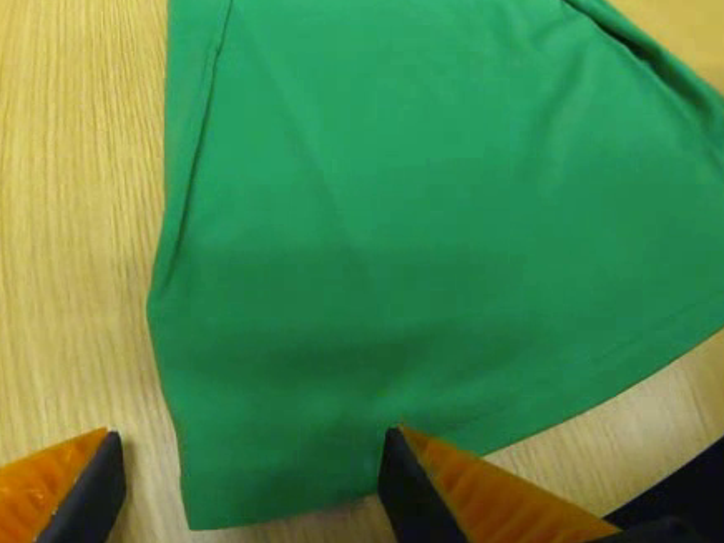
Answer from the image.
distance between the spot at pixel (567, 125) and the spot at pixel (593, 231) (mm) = 65
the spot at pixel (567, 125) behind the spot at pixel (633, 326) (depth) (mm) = 43
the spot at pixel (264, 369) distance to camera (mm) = 161
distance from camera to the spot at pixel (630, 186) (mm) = 220
